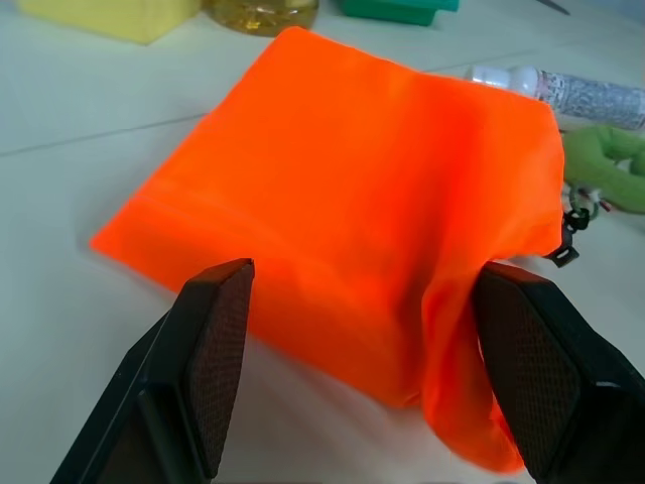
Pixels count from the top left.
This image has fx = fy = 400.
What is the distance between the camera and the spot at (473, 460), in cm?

9.5 centimetres

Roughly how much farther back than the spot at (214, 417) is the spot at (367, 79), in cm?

9.2 centimetres

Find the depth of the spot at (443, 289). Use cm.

9.2 centimetres

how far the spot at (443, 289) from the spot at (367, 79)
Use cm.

10.6 centimetres

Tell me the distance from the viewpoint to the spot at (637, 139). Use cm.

25.2 centimetres

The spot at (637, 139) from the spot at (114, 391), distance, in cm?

31.7 centimetres

